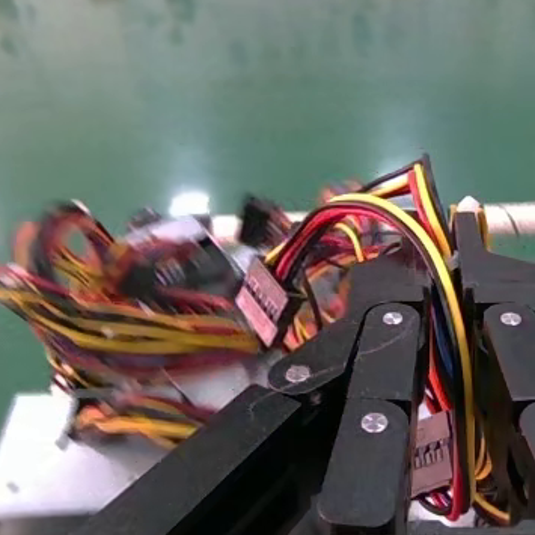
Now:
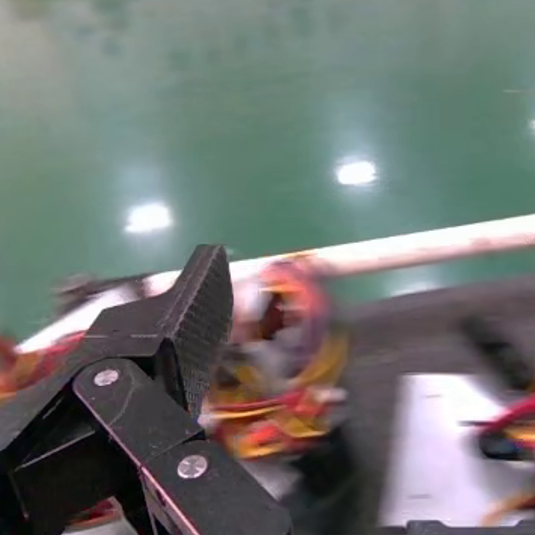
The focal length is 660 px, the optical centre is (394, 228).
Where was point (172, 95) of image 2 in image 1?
[230, 86]
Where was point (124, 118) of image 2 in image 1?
[182, 102]
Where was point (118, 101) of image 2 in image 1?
[178, 86]
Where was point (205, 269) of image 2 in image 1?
moved
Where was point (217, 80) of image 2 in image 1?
[274, 77]
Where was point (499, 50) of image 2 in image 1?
out of view
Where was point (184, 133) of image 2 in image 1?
[237, 123]
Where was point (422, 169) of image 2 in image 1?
[463, 181]
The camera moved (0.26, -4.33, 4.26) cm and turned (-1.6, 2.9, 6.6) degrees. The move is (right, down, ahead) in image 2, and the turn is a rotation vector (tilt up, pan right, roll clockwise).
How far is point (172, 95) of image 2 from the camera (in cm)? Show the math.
Same point in image 1: (230, 86)
Lens distortion: small
Without the rotation = (230, 86) rotated by (1.6, -2.9, -6.6) degrees = (176, 87)
Shift in y = 87 − 95 = -8 px, too small to triangulate
Depth by eye ≈ 262.8 cm
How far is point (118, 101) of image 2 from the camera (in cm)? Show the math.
Same point in image 1: (178, 86)
Lens distortion: small
Without the rotation = (178, 86) rotated by (1.6, -2.9, -6.6) degrees = (123, 92)
Shift in y = 92 − 101 = -9 px, too small to triangulate
Depth by eye ≈ 259.9 cm
